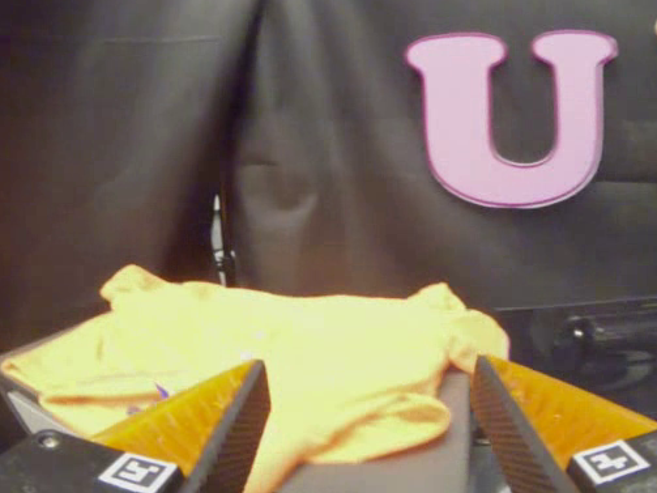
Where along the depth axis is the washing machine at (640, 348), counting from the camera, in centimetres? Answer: The depth is 36.0 centimetres.
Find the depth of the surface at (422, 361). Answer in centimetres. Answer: Its depth is about 28.2 centimetres.
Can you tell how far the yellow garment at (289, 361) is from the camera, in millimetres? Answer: Its depth is about 308 millimetres.
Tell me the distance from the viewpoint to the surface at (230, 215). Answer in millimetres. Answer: Looks like 674 millimetres.
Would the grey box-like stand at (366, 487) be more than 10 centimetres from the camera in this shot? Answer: yes
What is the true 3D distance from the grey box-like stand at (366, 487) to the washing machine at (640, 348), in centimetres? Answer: Looks like 35.5 centimetres.
